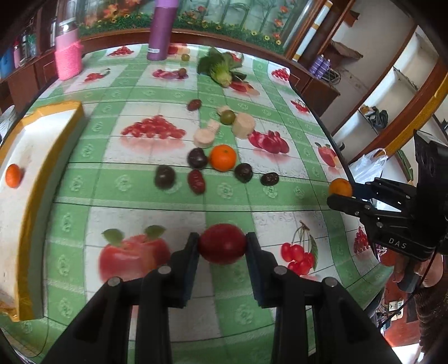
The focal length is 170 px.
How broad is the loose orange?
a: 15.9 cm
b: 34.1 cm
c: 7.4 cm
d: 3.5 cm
d
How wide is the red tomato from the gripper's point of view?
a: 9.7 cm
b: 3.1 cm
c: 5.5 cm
b
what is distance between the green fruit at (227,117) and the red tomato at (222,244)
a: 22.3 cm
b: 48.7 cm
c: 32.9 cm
a
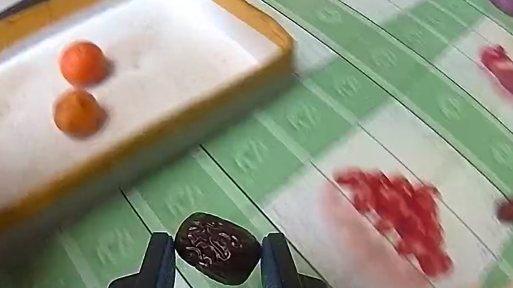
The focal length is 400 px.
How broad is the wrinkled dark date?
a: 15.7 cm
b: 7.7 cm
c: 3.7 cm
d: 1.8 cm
d
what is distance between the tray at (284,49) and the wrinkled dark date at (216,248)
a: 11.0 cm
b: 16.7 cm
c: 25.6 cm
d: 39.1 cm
b
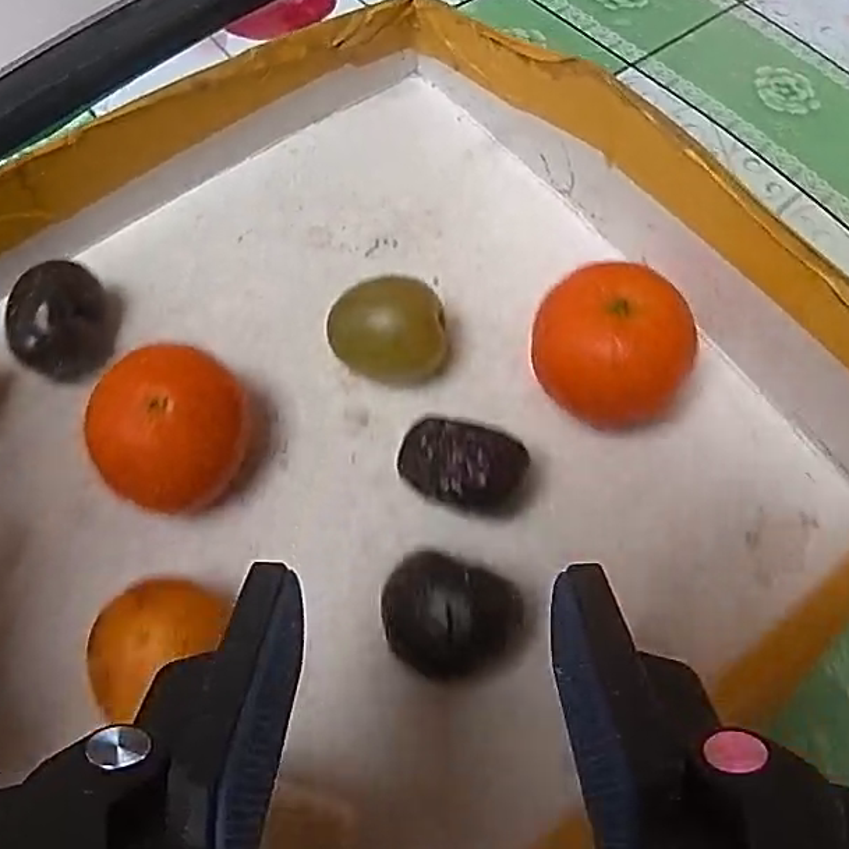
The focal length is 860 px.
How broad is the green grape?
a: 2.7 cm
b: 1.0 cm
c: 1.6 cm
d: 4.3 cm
a
